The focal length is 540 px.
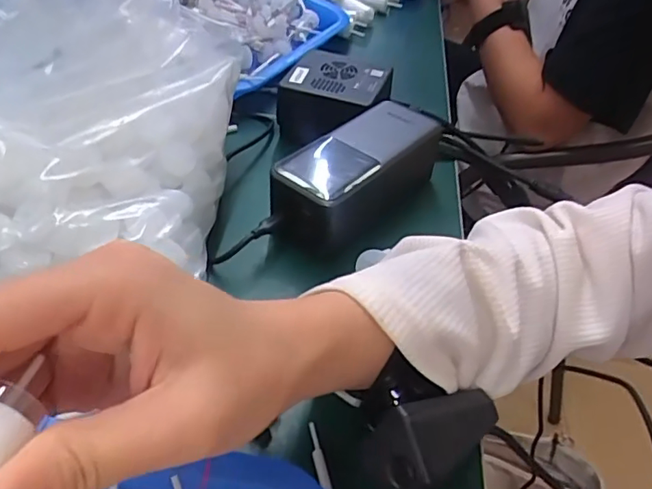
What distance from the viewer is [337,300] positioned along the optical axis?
0.217 meters

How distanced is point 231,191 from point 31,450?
11.25 inches

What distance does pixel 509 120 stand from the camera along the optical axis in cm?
67.8

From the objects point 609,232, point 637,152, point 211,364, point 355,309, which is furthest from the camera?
point 637,152

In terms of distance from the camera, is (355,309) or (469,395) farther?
(469,395)

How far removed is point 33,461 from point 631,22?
0.666 meters

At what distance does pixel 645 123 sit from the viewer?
0.646 metres

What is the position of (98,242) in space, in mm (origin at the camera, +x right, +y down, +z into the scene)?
(-113, -1, 269)

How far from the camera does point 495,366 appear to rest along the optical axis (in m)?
0.253

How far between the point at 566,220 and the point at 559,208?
1.1 centimetres

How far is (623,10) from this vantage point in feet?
1.890

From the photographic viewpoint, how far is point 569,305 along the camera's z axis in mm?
281

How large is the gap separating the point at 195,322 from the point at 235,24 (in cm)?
43.1

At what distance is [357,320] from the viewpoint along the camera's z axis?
21.2cm

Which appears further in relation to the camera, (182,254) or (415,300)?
(182,254)

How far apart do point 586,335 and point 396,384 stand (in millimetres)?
117

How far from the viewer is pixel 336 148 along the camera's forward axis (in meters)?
0.356

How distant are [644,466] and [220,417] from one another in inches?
30.62

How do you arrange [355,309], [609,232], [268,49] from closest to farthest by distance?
[355,309]
[609,232]
[268,49]

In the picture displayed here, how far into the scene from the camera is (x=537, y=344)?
27.2 cm

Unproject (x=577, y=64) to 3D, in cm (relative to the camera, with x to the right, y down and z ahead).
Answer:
(28.7, -20.5, 62.1)

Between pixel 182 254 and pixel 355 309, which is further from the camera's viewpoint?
pixel 182 254

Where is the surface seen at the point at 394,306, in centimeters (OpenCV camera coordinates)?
(2.7, 2.5, 21.7)
